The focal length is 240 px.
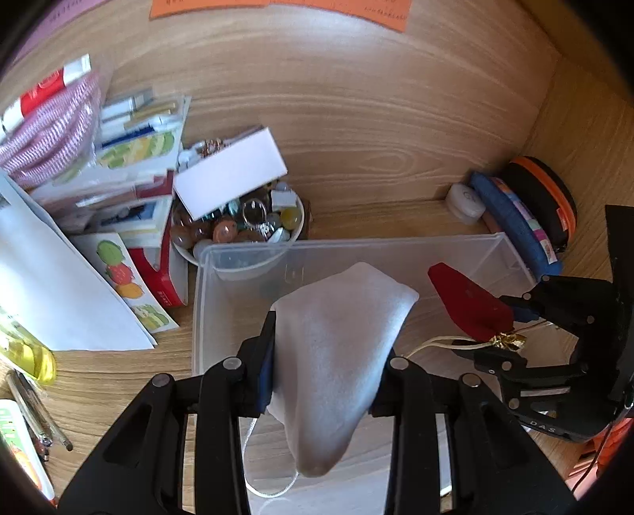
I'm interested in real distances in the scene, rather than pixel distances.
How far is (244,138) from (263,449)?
198 millimetres

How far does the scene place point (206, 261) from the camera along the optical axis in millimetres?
126

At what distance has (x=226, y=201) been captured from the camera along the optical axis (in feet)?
0.47

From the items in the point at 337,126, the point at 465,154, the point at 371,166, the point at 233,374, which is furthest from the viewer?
the point at 465,154

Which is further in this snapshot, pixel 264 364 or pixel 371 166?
pixel 371 166

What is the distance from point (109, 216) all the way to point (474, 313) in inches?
8.80

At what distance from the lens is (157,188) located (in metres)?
0.10

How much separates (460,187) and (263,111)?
0.29m

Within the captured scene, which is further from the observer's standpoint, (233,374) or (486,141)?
(486,141)

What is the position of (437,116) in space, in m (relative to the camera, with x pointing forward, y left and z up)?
(0.215, -0.135, 0.158)

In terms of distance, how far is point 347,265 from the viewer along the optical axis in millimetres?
166

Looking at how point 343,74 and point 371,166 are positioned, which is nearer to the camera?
point 343,74

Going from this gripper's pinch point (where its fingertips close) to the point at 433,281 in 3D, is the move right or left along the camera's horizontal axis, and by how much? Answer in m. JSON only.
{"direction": "right", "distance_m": 0.076}

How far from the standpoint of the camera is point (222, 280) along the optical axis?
0.15m

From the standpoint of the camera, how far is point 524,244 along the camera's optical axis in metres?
0.23

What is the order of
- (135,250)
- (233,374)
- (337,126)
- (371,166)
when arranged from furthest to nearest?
(371,166), (337,126), (135,250), (233,374)

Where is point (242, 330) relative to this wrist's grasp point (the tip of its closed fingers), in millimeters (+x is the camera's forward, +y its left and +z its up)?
(45, 56, -21)

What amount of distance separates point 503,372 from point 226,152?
215mm

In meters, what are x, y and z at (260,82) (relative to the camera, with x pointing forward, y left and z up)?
(0.146, 0.043, 0.133)

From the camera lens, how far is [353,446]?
5.20 inches

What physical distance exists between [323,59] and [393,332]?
0.19 meters

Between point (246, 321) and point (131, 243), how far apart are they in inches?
4.15

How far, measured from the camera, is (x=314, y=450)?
0.06 m

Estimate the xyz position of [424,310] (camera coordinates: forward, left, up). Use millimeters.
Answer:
(209, -101, -49)

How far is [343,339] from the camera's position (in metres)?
0.09

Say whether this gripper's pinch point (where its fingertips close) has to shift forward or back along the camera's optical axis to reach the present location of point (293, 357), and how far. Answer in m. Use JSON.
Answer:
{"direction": "back", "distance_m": 0.044}

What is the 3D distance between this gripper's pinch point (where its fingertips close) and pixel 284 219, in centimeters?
8.3
